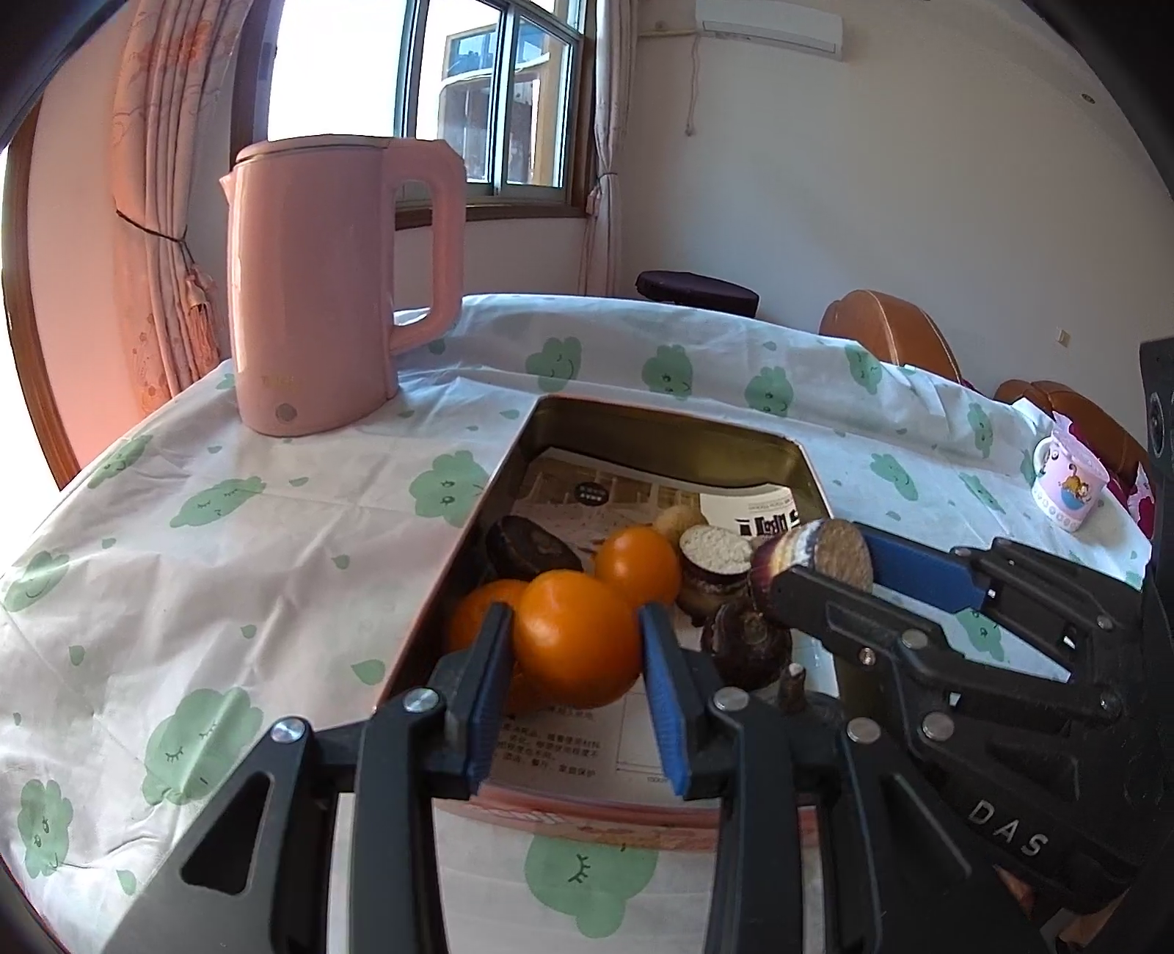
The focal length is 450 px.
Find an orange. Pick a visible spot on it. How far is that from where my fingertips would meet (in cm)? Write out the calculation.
Where the fingertips would meet: pixel (573, 619), depth ≈ 13.1 cm
Orange: pixel (577, 637), depth ≈ 10.0 cm
Forward = object depth − fingertip depth = 10.0 − 13.1 = -3.1 cm
Right of the fingertips ≈ 0.1 cm
Down from the fingertips ≈ -0.4 cm
Distance = √(forward² + right² + down²) = √((-3.1)² + 0.1² + (-0.4)²) = 3.1 cm
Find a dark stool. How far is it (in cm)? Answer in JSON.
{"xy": [690, 289], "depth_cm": 179.5}
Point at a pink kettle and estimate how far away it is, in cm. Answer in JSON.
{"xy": [312, 203], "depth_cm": 20.0}
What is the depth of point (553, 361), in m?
0.363
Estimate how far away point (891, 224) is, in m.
1.564
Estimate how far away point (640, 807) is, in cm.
8.3
